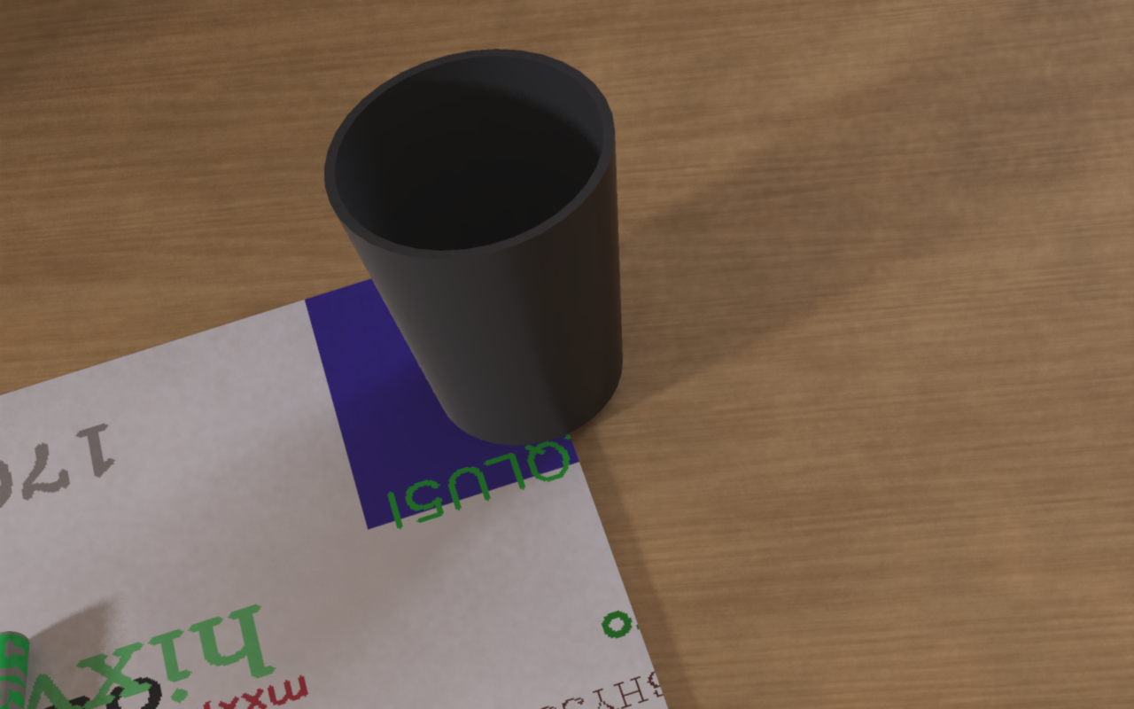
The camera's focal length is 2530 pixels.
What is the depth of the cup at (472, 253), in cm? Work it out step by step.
Physical size ~ 11.2 cm
Endpoints: (466, 51), (479, 437)
Apparent size = sqrt((479 - 466)**2 + (437 - 51)**2) = 386 px
Depth = focal length * physical size / apparent size = 2530 * 11.2 / 386 = 73.4 cm
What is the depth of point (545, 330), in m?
0.69
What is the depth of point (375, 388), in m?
0.76
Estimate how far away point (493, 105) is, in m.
0.72
